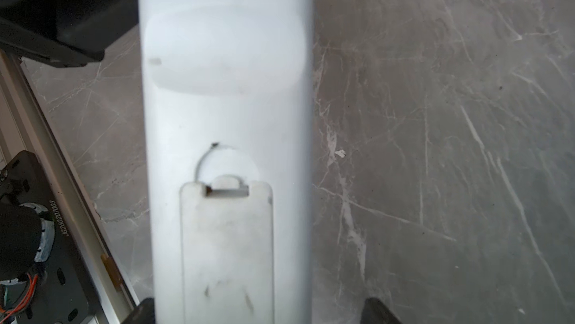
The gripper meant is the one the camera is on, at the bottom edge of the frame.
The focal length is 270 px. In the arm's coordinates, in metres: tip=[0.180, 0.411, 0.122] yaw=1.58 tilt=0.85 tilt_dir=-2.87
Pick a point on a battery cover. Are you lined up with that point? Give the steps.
Battery cover: at (227, 278)
Where the gripper would land if lowered straight down: (261, 311)
Error right in the picture ≈ -0.001 m
Error up in the picture ≈ 0.011 m
Picture right, in the arm's axes = (cos(yaw), sin(yaw)) = (cos(1.58), sin(1.58)) = (-0.009, 1.000)
Picture up, in the arm's axes = (-sin(yaw), cos(yaw)) = (-1.000, -0.009)
Move = error right · picture right + error up · picture up = -0.001 · (-0.009, 1.000) + 0.011 · (-1.000, -0.009) = (-0.011, -0.001) m
Target = tip + move = (0.180, 0.411) + (-0.011, -0.001) = (0.169, 0.410) m
Distance to move = √((-0.011)² + (-0.001)²) = 0.011 m
Lined up (within 0.02 m)? 0.011 < 0.02, so yes
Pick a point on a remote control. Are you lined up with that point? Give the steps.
Remote control: at (227, 92)
Where the gripper would land if lowered straight down: (261, 311)
Error right in the picture ≈ 0.005 m (measured in the arm's xy plane; from this camera angle, the point appears left of the landing spot)
Error up in the picture ≈ 0.055 m
Picture right, in the arm's axes = (cos(yaw), sin(yaw)) = (cos(1.58), sin(1.58)) = (-0.009, 1.000)
Picture up, in the arm's axes = (-sin(yaw), cos(yaw)) = (-1.000, -0.009)
Move = error right · picture right + error up · picture up = 0.005 · (-0.009, 1.000) + 0.055 · (-1.000, -0.009) = (-0.055, 0.005) m
Target = tip + move = (0.180, 0.411) + (-0.055, 0.005) = (0.125, 0.416) m
Distance to move = √((-0.055)² + 0.005²) = 0.055 m
Lined up (within 0.02 m)? 0.055 ≥ 0.02, so no
